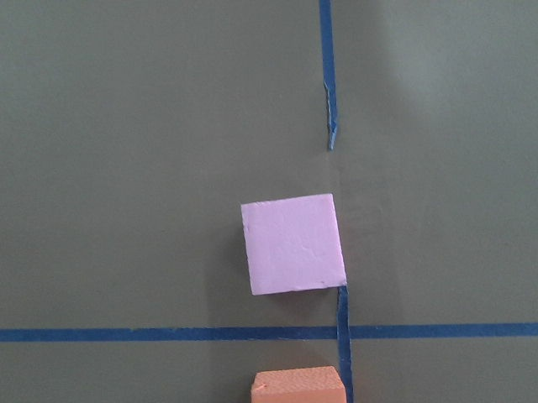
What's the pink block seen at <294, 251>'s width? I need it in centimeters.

6.6 centimeters

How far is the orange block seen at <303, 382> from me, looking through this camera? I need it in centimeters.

29.1 centimeters

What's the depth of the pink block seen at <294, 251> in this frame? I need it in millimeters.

275 millimeters

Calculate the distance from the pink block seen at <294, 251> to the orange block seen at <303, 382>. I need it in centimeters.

10.1 centimeters

